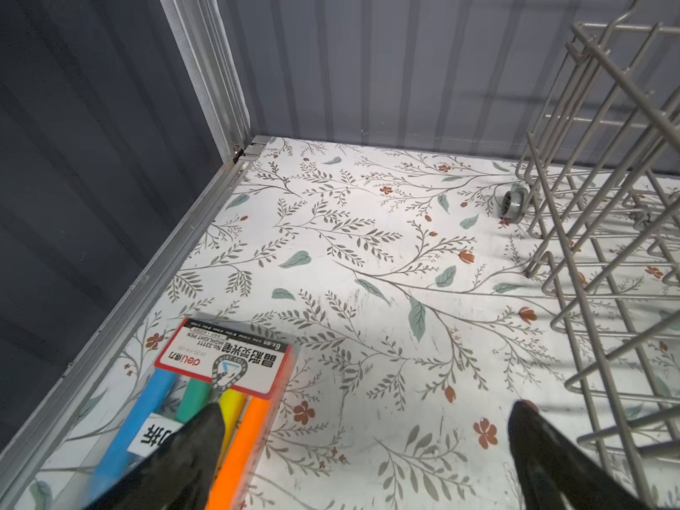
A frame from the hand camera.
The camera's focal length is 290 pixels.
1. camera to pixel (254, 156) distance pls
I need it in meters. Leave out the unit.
0.430
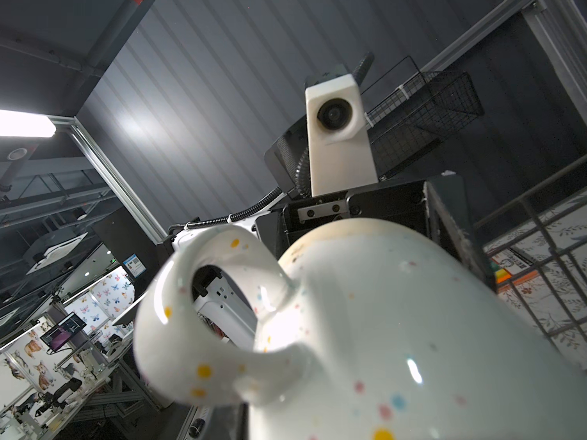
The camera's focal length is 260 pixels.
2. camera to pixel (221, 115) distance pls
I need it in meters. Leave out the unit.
0.686
